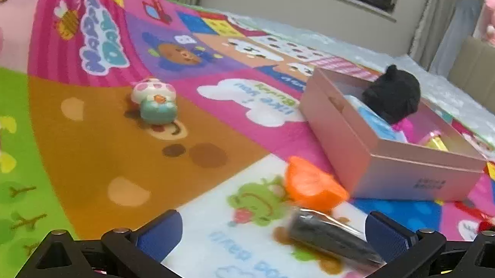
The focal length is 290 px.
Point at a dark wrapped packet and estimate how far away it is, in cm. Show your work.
Location: (329, 239)
Edges: (332, 253), (343, 223)
Apparent size = √((343 - 332)² + (253 - 223)²) = 32 px
Actual size ≈ 2.2 cm
Distance = focal length × actual size / apparent size = 290 × 2.2 / 32 = 19.9 cm
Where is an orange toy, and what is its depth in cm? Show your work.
Location: (312, 184)
Edges: (285, 172), (338, 205)
Apparent size = √((338 - 285)² + (205 - 172)²) = 62 px
Actual size ≈ 5.0 cm
Distance = focal length × actual size / apparent size = 290 × 5.0 / 62 = 23.4 cm
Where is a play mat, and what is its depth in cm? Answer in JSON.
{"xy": [92, 155], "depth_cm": 20.2}
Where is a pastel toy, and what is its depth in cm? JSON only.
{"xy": [155, 102], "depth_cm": 25.9}
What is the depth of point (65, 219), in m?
0.145
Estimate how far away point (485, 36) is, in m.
1.259
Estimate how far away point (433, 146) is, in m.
0.330
